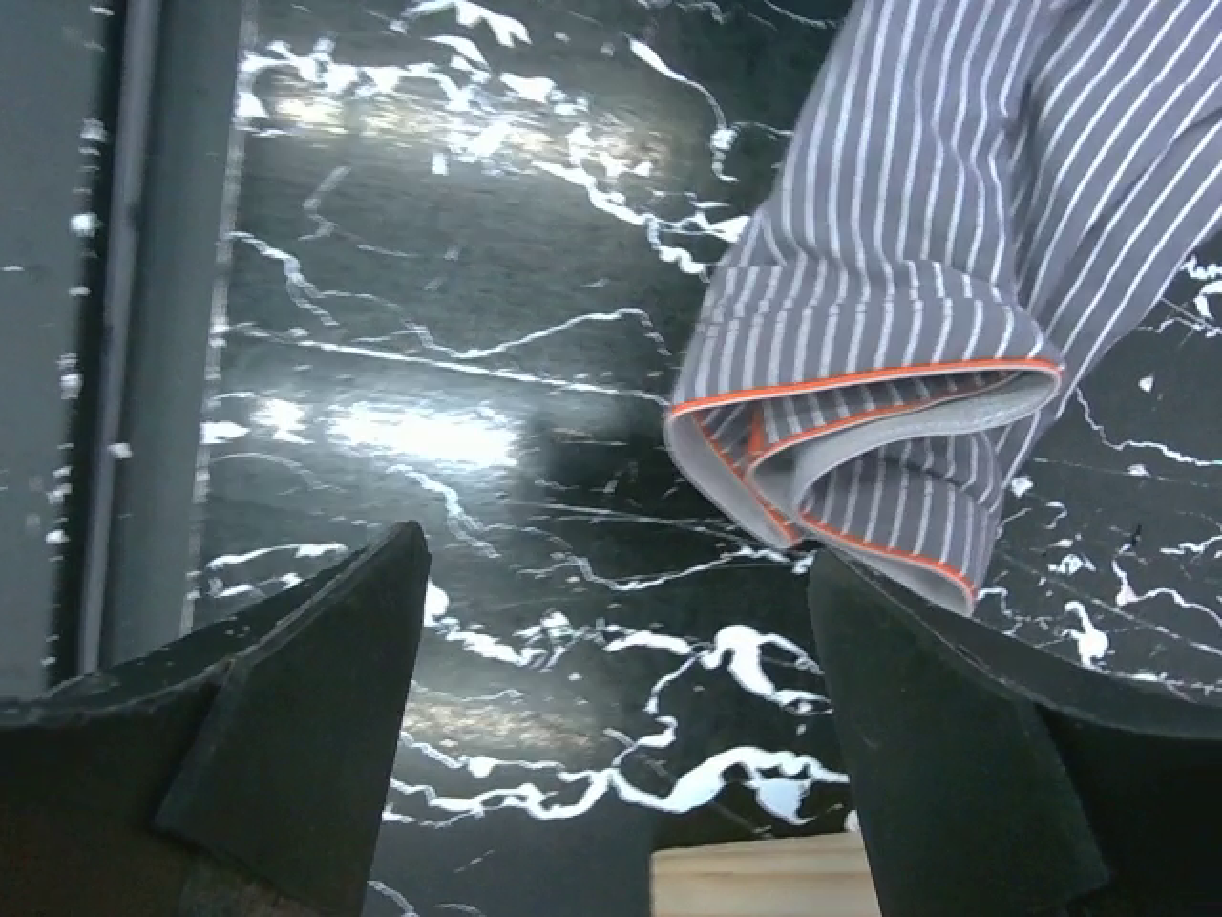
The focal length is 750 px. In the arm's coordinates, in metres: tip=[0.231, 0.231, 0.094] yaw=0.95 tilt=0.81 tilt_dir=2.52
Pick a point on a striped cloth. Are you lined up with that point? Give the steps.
Striped cloth: pixel (999, 182)
Where the gripper would land if lowered straight down: (611, 511)
Offset right in the picture ≈ 0.107 m
Offset up in the picture ≈ 0.093 m
Picture right, in the arm's axes = (cos(yaw), sin(yaw)) = (cos(0.95), sin(0.95)) = (0.582, 0.813)
Picture up, in the arm's axes = (-sin(yaw), cos(yaw)) = (-0.813, 0.582)
Move = offset right * picture right + offset up * picture up = 0.107 * (0.582, 0.813) + 0.093 * (-0.813, 0.582) = (-0.013, 0.141) m
Target = tip + move = (0.231, 0.231) + (-0.013, 0.141) = (0.218, 0.372) m
Length of the move = sqrt((-0.013)^2 + 0.141^2) = 0.142 m
Lined up (within 0.02 m)? 0.142 >= 0.02, so no
